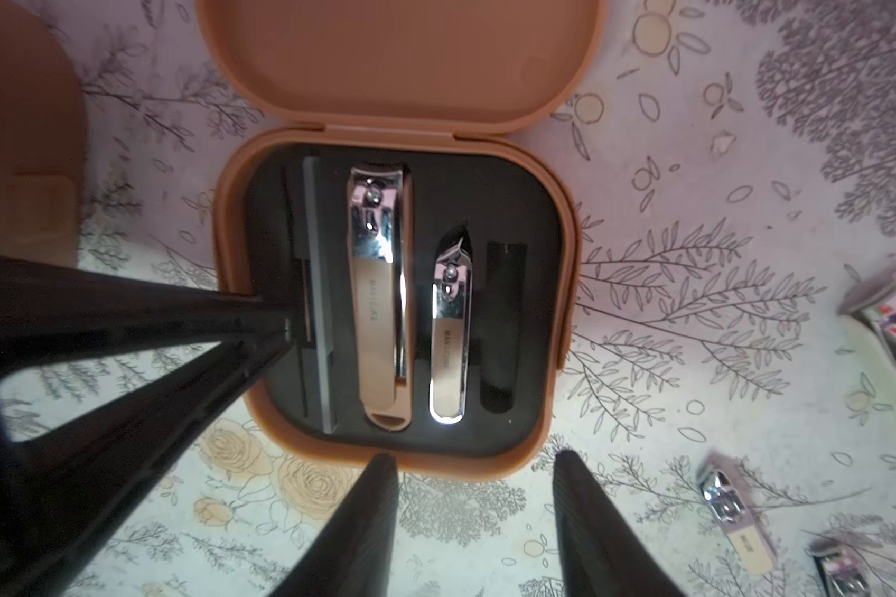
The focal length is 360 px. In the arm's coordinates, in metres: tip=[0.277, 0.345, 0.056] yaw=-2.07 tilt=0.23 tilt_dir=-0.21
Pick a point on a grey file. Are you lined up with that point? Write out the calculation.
Grey file: pixel (318, 292)
Spot straight below the gripper: (481, 403)
Offset right in the image ≈ -0.053 m
Offset up in the image ≈ 0.039 m
Image right, in the arm's axes = (cos(yaw), sin(yaw)) = (cos(-2.07), sin(-2.07)) = (-0.479, -0.878)
Image up, in the arm's axes = (-sin(yaw), cos(yaw)) = (0.878, -0.479)
Move = offset right * image right + offset up * image up = -0.053 * (-0.479, -0.878) + 0.039 * (0.878, -0.479) = (0.060, 0.028) m
Goal = tip + move = (0.277, 0.345) + (0.060, 0.028) = (0.337, 0.373) m
Distance to move = sqrt(0.060^2 + 0.028^2) = 0.066 m
Lined up (within 0.02 m)? 0.066 >= 0.02, so no
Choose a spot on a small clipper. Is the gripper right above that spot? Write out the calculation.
Small clipper: pixel (449, 336)
Spot straight below the gripper: (481, 403)
Offset right in the image ≈ -0.010 m
Offset up in the image ≈ 0.025 m
Image right, in the arm's axes = (cos(yaw), sin(yaw)) = (cos(-2.07), sin(-2.07)) = (-0.479, -0.878)
Image up, in the arm's axes = (-sin(yaw), cos(yaw)) = (0.878, -0.479)
Move = offset right * image right + offset up * image up = -0.010 * (-0.479, -0.878) + 0.025 * (0.878, -0.479) = (0.027, -0.003) m
Goal = tip + move = (0.277, 0.345) + (0.027, -0.003) = (0.304, 0.342) m
Distance to move = sqrt(0.027^2 + (-0.003)^2) = 0.027 m
Lined up (within 0.02 m)? 0.027 >= 0.02, so no
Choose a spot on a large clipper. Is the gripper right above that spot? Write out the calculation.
Large clipper: pixel (380, 292)
Spot straight below the gripper: (481, 403)
Offset right in the image ≈ -0.032 m
Offset up in the image ≈ 0.040 m
Image right, in the arm's axes = (cos(yaw), sin(yaw)) = (cos(-2.07), sin(-2.07)) = (-0.479, -0.878)
Image up, in the arm's axes = (-sin(yaw), cos(yaw)) = (0.878, -0.479)
Move = offset right * image right + offset up * image up = -0.032 * (-0.479, -0.878) + 0.040 * (0.878, -0.479) = (0.050, 0.009) m
Goal = tip + move = (0.277, 0.345) + (0.050, 0.009) = (0.327, 0.354) m
Distance to move = sqrt(0.050^2 + 0.009^2) = 0.051 m
Lined up (within 0.02 m)? 0.051 >= 0.02, so no
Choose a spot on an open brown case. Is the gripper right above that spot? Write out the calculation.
Open brown case: pixel (400, 46)
Spot straight below the gripper: (481, 403)
Offset right in the image ≈ -0.023 m
Offset up in the image ≈ 0.106 m
Image right, in the arm's axes = (cos(yaw), sin(yaw)) = (cos(-2.07), sin(-2.07)) = (-0.479, -0.878)
Image up, in the arm's axes = (-sin(yaw), cos(yaw)) = (0.878, -0.479)
Move = offset right * image right + offset up * image up = -0.023 * (-0.479, -0.878) + 0.106 * (0.878, -0.479) = (0.104, -0.031) m
Goal = tip + move = (0.277, 0.345) + (0.104, -0.031) = (0.381, 0.314) m
Distance to move = sqrt(0.104^2 + (-0.031)^2) = 0.109 m
Lined up (within 0.02 m)? 0.109 >= 0.02, so no
